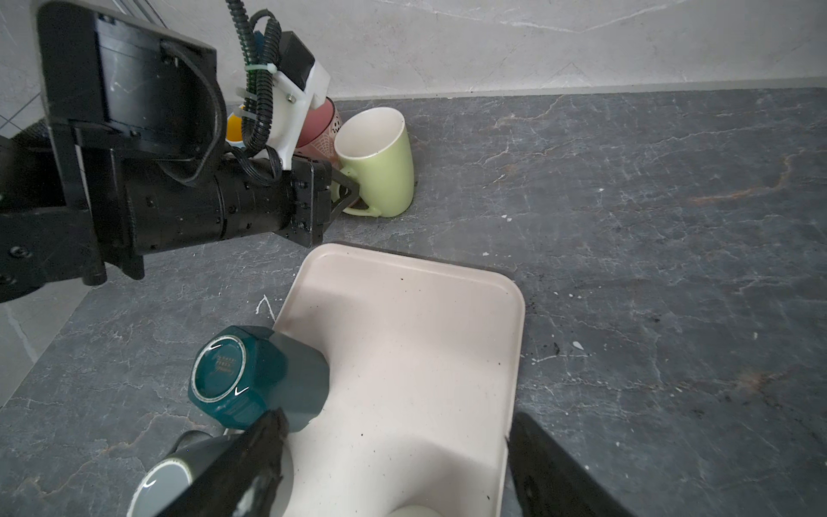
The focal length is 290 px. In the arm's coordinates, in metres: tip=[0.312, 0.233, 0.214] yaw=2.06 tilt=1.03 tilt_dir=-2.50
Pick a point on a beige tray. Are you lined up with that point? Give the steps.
Beige tray: pixel (415, 327)
Spot straight below the gripper: (446, 436)
Offset right in the image ≈ -0.024 m
Offset up in the image ≈ 0.097 m
Image right, in the arm's axes = (cos(yaw), sin(yaw)) = (cos(2.06), sin(2.06)) = (-0.470, 0.883)
Image up, in the arm's axes = (-sin(yaw), cos(yaw)) = (-0.883, -0.470)
Move = offset right · image right + offset up · image up = -0.024 · (-0.470, 0.883) + 0.097 · (-0.883, -0.470) = (-0.074, -0.067) m
Goal = tip + move = (0.312, 0.233) + (-0.074, -0.067) = (0.238, 0.166) m
Length of the move = √((-0.074)² + (-0.067)²) = 0.100 m
Lined up (within 0.02 m)? 0.100 ≥ 0.02, so no
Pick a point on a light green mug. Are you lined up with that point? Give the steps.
Light green mug: pixel (371, 130)
Spot straight below the gripper: (446, 436)
Offset right in the image ≈ -0.051 m
Offset up in the image ≈ 0.299 m
Image right, in the arm's axes = (cos(yaw), sin(yaw)) = (cos(2.06), sin(2.06)) = (-0.470, 0.883)
Image up, in the arm's axes = (-sin(yaw), cos(yaw)) = (-0.883, -0.470)
Move = offset right · image right + offset up · image up = -0.051 · (-0.470, 0.883) + 0.299 · (-0.883, -0.470) = (-0.240, -0.186) m
Goal = tip + move = (0.312, 0.233) + (-0.240, -0.186) = (0.072, 0.047) m
Length of the move = √((-0.240)² + (-0.186)²) = 0.304 m
Lined up (within 0.02 m)? 0.304 ≥ 0.02, so no
